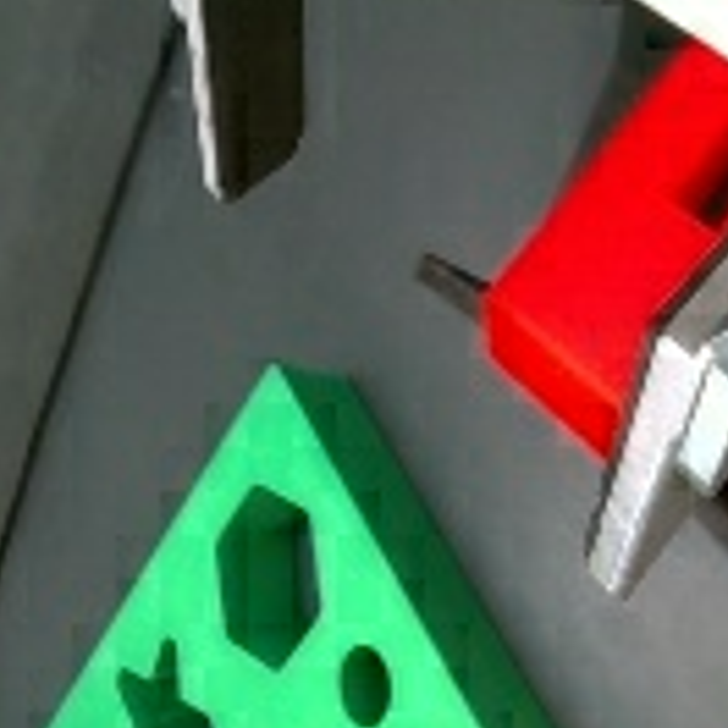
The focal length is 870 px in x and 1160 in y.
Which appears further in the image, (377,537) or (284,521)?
(284,521)

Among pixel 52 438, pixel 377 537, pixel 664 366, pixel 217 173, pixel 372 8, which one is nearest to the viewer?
pixel 664 366

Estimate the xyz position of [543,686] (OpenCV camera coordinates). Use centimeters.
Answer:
(6.7, 9.0, 31.5)

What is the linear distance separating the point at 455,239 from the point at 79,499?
0.235 metres

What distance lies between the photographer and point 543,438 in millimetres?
323

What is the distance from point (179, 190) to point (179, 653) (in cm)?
17.5

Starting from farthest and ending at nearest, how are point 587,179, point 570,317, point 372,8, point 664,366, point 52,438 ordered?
point 52,438, point 372,8, point 587,179, point 570,317, point 664,366

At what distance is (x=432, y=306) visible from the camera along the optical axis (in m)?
0.352

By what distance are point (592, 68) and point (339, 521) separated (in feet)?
0.504

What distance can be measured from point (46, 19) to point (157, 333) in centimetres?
12.0

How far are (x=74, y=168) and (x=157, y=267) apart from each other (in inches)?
2.18

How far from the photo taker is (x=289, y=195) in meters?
0.395

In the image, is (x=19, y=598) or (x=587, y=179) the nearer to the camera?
(x=587, y=179)

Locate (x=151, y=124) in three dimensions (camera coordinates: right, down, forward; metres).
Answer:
(-0.106, -0.089, 0.444)

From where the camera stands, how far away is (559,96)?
0.330 m

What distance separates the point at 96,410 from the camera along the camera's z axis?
45.5 cm

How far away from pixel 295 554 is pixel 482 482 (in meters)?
0.092

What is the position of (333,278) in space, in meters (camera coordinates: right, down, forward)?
(-0.013, -0.027, 0.379)

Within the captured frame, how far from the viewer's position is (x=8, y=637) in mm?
485

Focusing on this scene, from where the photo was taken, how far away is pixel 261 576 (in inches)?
14.07

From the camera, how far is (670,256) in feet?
0.787

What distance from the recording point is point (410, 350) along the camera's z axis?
355mm

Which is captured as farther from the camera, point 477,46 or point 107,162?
point 107,162
